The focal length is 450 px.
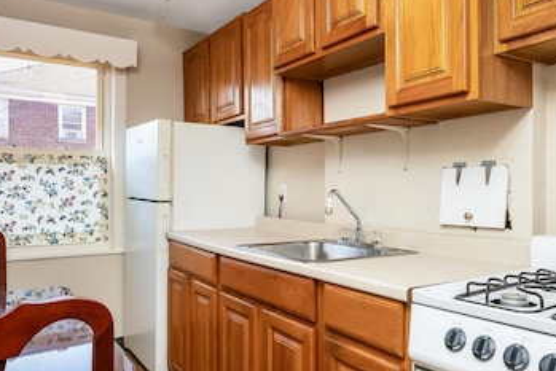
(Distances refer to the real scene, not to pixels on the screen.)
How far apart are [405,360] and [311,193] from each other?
146 cm

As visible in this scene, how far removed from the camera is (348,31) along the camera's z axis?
1912 mm

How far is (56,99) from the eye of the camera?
2.98 meters

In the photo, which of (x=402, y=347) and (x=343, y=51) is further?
(x=343, y=51)

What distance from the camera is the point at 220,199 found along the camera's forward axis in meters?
2.87

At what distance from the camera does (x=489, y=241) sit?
6.04 ft

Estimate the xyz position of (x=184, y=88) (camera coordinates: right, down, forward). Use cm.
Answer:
(-76, -78, 350)

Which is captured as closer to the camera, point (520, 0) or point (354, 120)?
point (520, 0)

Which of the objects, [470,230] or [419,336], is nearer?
[419,336]

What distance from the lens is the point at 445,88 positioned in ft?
5.25

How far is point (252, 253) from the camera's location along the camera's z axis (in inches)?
77.2

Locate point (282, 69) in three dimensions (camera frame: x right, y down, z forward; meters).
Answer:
(0.01, -0.60, 2.32)

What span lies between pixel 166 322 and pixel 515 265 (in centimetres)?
183

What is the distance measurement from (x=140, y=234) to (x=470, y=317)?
6.89 ft

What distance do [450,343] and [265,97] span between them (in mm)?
1652

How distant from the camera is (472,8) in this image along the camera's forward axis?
1.51 metres

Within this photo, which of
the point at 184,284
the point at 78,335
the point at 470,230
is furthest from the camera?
the point at 184,284

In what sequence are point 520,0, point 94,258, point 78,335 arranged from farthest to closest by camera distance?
point 94,258 → point 520,0 → point 78,335

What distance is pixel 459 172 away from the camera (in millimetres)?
1960

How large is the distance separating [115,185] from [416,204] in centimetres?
207

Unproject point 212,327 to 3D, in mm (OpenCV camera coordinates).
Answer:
(-332, 678, 2253)

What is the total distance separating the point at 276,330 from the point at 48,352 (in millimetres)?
959

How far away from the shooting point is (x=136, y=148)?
286cm
